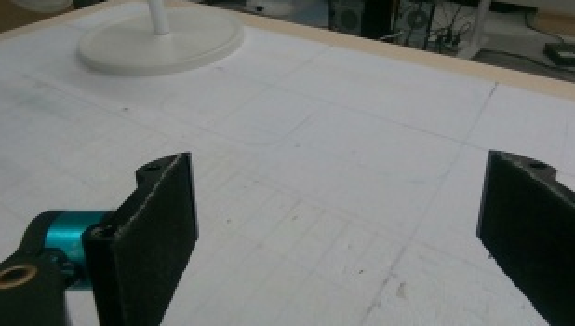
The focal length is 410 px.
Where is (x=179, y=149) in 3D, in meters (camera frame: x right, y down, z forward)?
(-0.091, -0.011, 0.343)

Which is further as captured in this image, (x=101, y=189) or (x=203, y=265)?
(x=101, y=189)

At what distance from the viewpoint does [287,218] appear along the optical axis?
0.903 feet

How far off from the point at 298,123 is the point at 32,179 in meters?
0.220

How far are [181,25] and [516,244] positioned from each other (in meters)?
0.546

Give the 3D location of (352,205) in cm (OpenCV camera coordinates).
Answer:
(4.6, 3.0, 28.3)

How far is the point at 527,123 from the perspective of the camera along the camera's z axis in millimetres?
357

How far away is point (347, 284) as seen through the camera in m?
0.233

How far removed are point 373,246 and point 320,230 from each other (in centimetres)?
3.5

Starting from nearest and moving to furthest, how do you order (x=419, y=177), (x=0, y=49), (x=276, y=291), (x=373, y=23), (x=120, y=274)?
(x=120, y=274)
(x=276, y=291)
(x=419, y=177)
(x=0, y=49)
(x=373, y=23)

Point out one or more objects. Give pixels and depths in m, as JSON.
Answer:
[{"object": "white base plate", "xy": [162, 45], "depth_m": 0.497}]

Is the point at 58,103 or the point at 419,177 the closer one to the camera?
the point at 419,177

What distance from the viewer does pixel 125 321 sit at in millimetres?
68

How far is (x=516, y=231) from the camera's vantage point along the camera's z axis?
8.9 cm

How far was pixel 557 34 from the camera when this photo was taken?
2.137 m

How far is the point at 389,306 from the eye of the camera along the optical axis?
220mm

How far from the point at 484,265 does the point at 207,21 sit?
1.540ft

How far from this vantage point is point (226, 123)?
14.66 inches
